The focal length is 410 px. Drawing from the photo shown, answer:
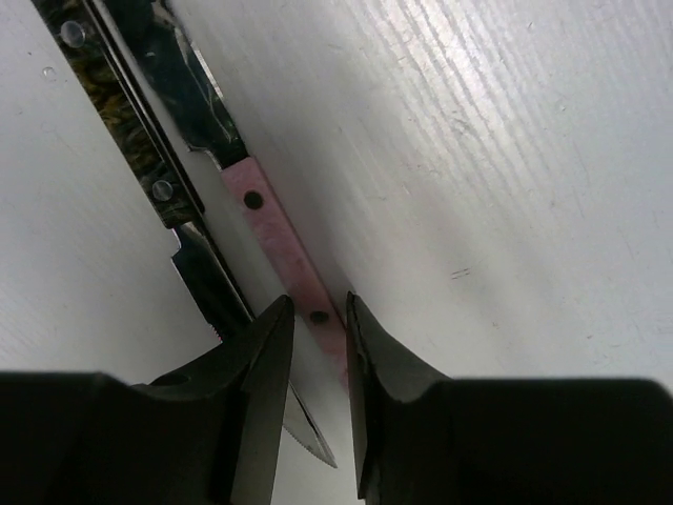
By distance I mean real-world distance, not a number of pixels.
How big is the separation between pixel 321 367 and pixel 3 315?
11.9 centimetres

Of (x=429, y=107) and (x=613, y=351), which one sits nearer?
(x=429, y=107)

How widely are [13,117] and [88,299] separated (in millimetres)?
63

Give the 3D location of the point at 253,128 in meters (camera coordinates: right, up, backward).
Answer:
(-0.025, 0.039, -0.123)

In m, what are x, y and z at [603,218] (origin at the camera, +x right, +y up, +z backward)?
(0.087, 0.013, -0.133)

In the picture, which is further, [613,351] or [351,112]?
[613,351]

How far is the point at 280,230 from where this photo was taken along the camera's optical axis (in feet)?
0.438

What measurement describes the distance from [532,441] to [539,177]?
4.52 inches

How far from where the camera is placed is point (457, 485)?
0.102 feet

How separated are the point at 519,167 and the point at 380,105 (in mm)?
47

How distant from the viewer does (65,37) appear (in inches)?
4.32

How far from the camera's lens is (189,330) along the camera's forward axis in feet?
0.498

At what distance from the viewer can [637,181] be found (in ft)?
0.419

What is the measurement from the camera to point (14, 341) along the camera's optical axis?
0.155 m

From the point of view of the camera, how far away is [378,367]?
0.271 ft

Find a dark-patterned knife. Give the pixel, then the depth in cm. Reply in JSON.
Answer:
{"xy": [126, 130], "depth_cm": 11.9}

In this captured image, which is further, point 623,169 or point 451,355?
point 451,355

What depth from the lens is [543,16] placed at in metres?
0.110

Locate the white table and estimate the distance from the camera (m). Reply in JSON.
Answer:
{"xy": [505, 158], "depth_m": 0.125}
